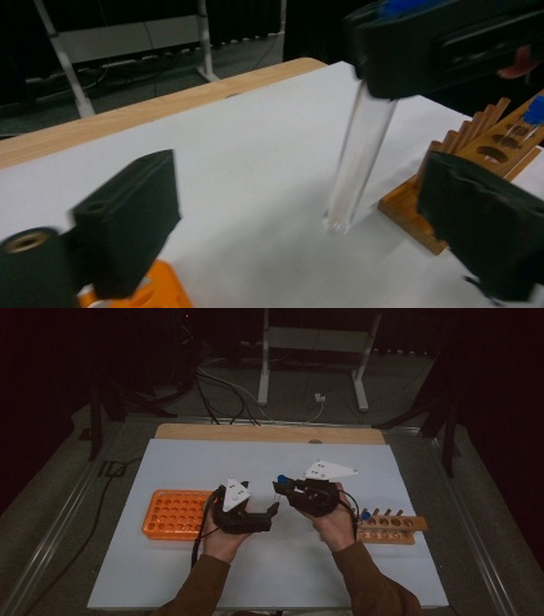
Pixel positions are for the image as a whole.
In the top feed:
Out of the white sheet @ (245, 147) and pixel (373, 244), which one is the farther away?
The white sheet @ (245, 147).

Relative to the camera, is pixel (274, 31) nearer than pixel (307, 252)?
No.

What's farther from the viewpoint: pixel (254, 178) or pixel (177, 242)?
Pixel (254, 178).

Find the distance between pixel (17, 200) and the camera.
Approximately 271 mm.

